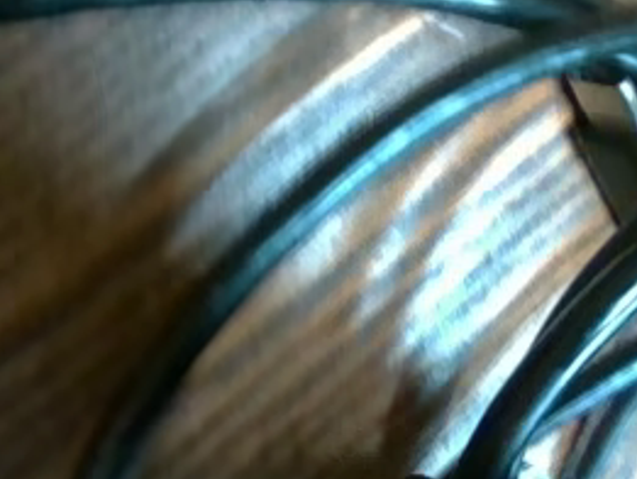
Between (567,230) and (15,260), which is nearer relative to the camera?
(15,260)

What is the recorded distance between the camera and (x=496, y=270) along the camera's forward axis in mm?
94

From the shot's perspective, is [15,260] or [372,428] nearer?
[15,260]

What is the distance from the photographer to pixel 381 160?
8.1cm

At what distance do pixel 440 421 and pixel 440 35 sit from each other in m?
0.048

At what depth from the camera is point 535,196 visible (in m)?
0.092

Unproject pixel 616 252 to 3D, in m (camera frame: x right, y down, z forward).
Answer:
(0.036, 0.002, 0.091)

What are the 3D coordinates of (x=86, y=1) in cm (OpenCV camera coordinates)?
(-1.8, -1.9, 6.7)

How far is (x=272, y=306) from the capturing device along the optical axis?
3.36 inches

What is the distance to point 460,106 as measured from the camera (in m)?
0.080

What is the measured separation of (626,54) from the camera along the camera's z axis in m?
0.081

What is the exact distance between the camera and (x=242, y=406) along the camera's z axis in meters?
0.089

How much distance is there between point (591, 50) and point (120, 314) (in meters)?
0.054

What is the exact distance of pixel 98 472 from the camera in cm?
8.4

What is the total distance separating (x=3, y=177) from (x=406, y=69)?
37 millimetres

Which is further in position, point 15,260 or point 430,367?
point 430,367

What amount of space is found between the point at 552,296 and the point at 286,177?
1.58 inches

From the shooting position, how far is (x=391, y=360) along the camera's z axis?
0.307 feet

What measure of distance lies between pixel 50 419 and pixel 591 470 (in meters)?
0.072

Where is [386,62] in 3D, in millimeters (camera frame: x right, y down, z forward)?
(7, -18, 79)
